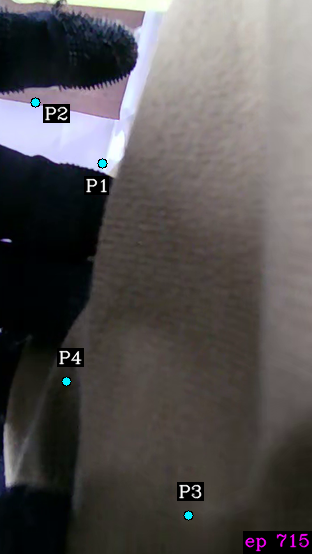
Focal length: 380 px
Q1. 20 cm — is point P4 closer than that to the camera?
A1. Yes

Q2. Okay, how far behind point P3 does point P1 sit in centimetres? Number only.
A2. 59.3

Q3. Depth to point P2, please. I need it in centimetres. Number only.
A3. 53.7

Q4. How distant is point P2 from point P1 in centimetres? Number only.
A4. 15.2

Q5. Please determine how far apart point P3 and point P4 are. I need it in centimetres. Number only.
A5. 3.2

